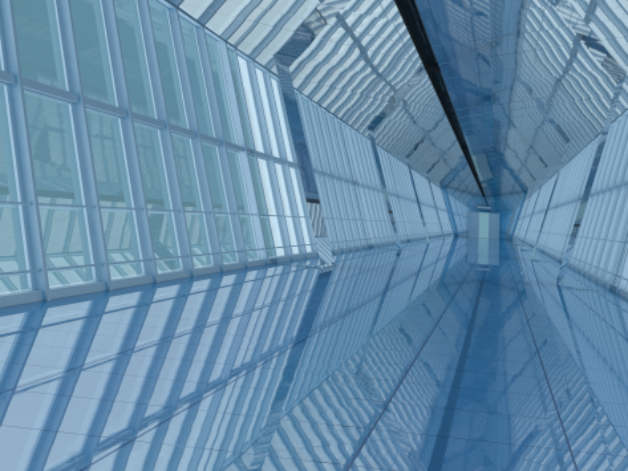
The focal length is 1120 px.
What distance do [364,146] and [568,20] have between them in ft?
90.3

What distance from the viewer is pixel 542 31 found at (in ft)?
55.4

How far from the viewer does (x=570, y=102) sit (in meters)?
28.6

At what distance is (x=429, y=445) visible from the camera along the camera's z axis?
20.5ft

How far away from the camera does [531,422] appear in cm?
720

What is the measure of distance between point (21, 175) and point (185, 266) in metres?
6.10

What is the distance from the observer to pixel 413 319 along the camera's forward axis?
1371 cm

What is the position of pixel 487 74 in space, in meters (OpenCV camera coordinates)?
(3.24, -2.87, 21.19)

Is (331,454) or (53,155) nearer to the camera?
(331,454)

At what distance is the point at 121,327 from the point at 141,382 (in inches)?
121

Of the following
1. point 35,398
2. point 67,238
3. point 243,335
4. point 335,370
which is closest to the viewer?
point 35,398

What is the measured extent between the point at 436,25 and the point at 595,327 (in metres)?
4.15

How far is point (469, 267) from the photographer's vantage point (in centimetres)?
3129

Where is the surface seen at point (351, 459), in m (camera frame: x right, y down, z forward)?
(0.17, 0.95, 5.74)

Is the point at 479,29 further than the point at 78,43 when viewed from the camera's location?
No

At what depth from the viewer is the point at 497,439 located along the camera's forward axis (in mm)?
6553

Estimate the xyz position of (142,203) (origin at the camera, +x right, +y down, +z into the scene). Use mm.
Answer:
(-2388, -444, 16430)

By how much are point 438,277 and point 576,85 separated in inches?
201

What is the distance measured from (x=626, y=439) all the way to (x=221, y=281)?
11.2m

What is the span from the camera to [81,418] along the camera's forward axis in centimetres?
620

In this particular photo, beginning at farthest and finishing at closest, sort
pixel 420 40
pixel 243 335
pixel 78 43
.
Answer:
pixel 78 43 → pixel 420 40 → pixel 243 335

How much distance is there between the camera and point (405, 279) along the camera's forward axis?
22.5 metres

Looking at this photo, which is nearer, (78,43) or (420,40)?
(420,40)
